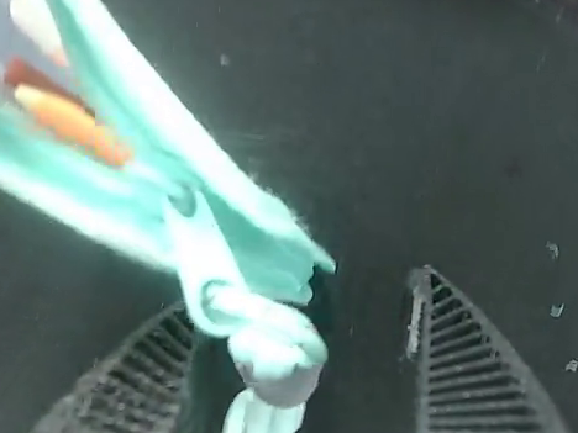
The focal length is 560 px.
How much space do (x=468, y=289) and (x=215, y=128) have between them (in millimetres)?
167

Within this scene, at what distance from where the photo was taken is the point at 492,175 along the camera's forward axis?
0.34 metres

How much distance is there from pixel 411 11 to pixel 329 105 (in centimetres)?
11.2

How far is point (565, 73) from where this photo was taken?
1.290ft

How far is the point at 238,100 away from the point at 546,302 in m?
0.21

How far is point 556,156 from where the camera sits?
35.7 centimetres

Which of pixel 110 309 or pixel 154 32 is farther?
pixel 154 32

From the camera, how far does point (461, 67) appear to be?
38.3cm

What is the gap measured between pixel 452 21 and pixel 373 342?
9.76 inches

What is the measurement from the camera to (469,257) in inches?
12.21

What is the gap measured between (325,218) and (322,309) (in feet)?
0.17

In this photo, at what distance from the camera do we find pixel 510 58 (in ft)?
1.29

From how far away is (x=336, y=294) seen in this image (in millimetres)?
288

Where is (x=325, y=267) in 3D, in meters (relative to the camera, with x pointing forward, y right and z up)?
(0.294, 0.019, -0.027)

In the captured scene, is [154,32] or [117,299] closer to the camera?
[117,299]

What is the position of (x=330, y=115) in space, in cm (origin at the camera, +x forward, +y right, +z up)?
(34.5, 2.5, 6.2)

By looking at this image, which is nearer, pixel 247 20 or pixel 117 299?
pixel 117 299

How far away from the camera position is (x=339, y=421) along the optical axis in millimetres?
259

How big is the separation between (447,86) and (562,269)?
5.39 inches

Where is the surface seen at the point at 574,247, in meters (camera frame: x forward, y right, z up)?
(0.326, 0.165, -0.018)

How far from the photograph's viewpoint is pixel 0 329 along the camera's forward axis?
25.7 cm
